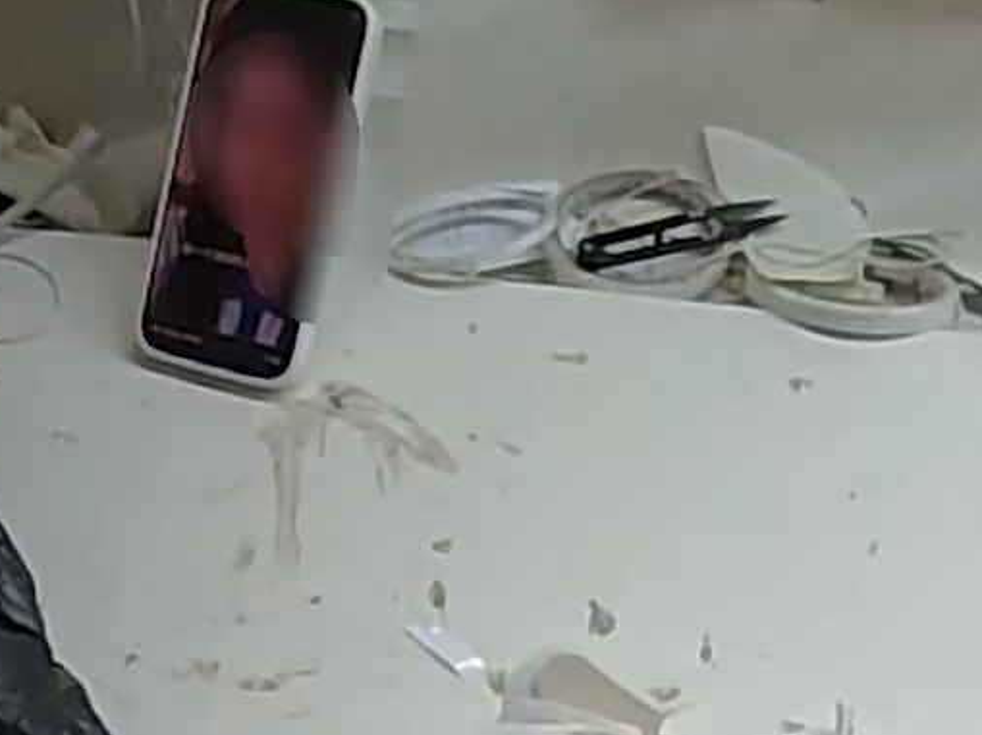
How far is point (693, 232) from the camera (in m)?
0.679
